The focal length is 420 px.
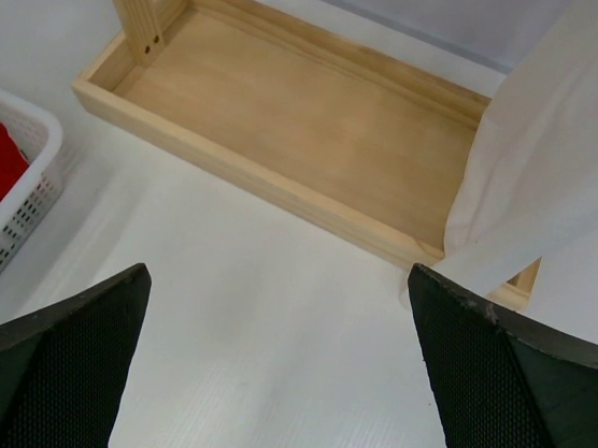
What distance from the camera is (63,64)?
56.4cm

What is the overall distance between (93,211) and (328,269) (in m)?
0.28

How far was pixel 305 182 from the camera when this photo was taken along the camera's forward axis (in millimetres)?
514

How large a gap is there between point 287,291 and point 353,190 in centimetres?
14.7

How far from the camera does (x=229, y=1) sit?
1.866 feet

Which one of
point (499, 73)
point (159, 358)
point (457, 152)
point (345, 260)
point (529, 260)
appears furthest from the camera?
point (499, 73)

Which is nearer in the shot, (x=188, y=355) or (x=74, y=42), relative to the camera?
(x=188, y=355)

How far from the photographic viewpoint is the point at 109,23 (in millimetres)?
598

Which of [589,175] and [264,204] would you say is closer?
[589,175]

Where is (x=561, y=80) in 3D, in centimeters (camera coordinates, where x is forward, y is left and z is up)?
(36.5, -22.8, 12.5)

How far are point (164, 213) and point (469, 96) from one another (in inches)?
15.69

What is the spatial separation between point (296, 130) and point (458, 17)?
300 mm

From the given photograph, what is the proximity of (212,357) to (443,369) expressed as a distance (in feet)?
1.16

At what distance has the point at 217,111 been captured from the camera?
1.787 ft

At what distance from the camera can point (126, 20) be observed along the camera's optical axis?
0.50 m

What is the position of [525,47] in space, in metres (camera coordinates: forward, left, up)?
(0.596, -0.322, 0.251)

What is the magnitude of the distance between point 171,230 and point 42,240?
0.478ft

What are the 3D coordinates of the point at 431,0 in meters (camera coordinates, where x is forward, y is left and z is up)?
(0.599, -0.191, 0.322)

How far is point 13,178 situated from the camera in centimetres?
41.8

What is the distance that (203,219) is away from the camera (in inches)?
19.34

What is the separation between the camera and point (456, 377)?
0.11m

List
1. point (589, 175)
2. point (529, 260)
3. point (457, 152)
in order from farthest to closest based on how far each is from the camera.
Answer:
point (457, 152)
point (529, 260)
point (589, 175)

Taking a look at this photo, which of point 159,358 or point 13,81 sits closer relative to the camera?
point 159,358
